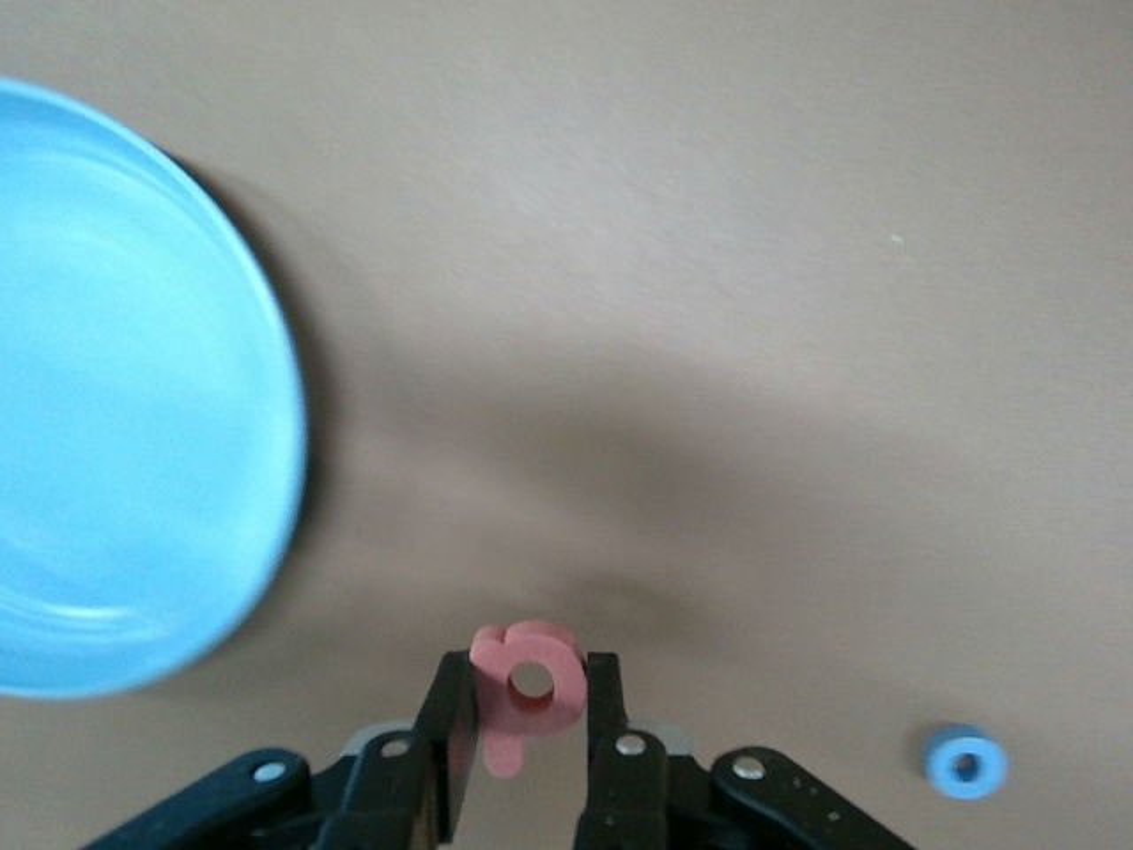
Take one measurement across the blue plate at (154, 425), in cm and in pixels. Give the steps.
Physical size ≈ 16.9 cm
Edge pixels: (153, 147), (153, 679)
Size in pixels = 679 − 147 = 532 px
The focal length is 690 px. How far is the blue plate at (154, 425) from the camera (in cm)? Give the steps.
Distance from the camera = focal length × physical size / size in pixels = 690 × 16.9 / 532 = 21.9 cm
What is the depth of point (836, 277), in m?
0.22
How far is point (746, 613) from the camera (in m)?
0.24
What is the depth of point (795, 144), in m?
0.21
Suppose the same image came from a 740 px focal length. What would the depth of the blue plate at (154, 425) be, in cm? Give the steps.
Distance from the camera = focal length × physical size / size in pixels = 740 × 16.9 / 532 = 23.5 cm
